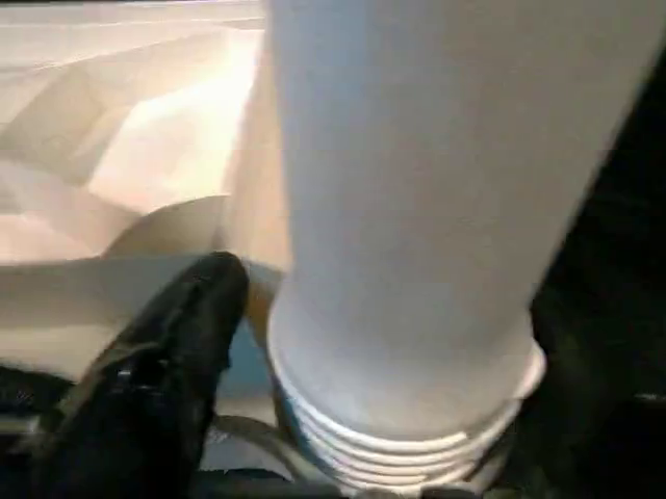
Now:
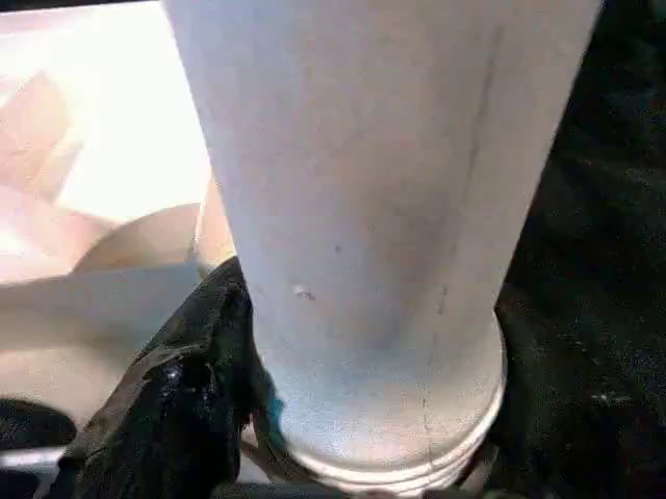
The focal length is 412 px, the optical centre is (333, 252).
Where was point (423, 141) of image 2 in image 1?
out of view
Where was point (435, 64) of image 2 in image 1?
out of view
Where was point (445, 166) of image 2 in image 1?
out of view
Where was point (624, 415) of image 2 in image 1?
on the gripper
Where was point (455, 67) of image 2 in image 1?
out of view
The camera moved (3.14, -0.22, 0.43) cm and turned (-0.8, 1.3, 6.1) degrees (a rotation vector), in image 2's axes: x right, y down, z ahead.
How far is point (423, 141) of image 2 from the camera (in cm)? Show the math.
In image 1: out of view, so can't triangulate
Estimated depth: about 4.7 cm
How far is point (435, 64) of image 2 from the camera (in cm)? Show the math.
In image 1: out of view, so can't triangulate
Estimated depth: about 4.2 cm
